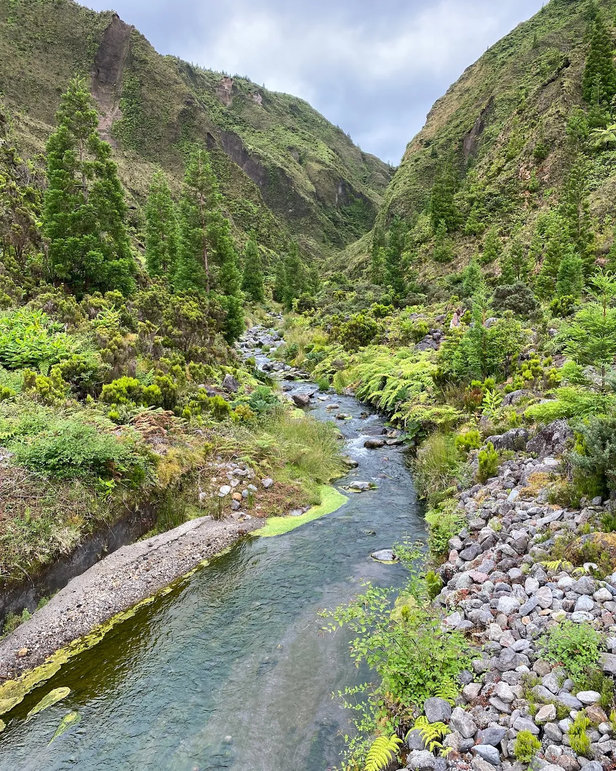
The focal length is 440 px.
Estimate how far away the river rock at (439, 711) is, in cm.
401.2
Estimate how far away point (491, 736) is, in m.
3.512
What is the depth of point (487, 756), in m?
3.381
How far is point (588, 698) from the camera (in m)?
3.428
